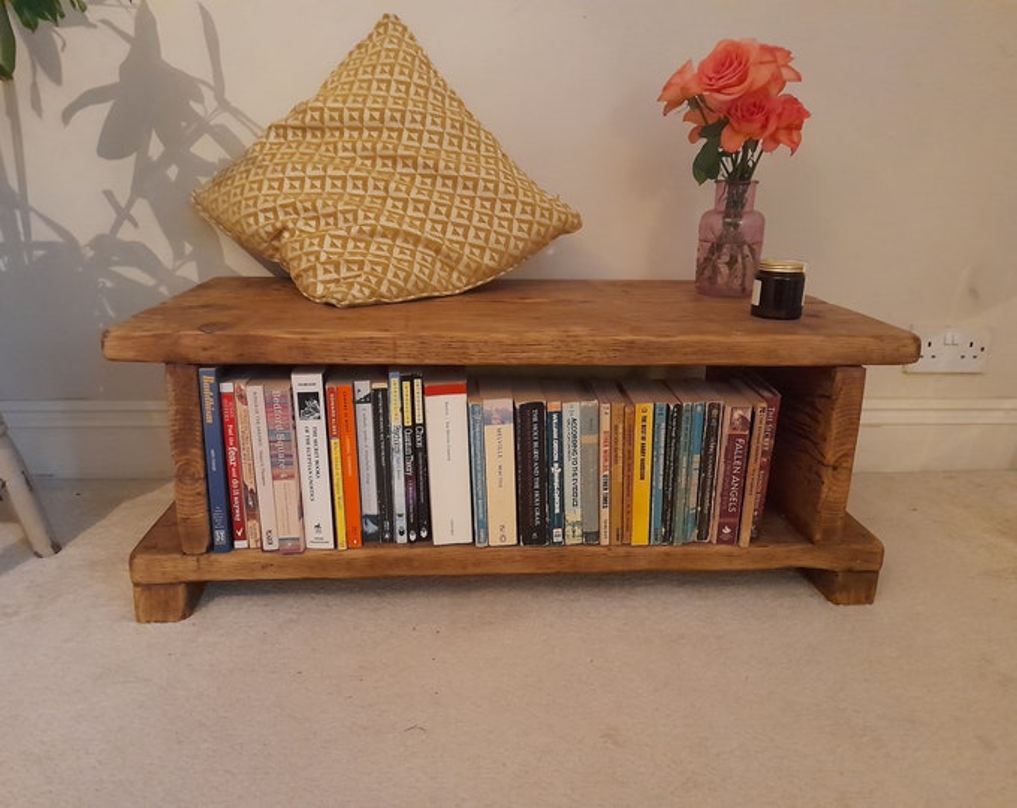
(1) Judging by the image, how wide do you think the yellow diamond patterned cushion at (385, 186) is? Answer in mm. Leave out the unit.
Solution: 410
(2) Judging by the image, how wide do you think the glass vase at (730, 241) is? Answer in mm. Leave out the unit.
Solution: 94
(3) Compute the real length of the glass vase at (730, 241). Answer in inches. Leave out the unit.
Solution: 6.9
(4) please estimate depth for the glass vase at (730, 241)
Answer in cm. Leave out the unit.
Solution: 164.3
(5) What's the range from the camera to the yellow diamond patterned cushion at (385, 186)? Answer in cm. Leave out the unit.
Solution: 158.2
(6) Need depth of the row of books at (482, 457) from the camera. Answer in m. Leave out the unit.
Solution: 1.453
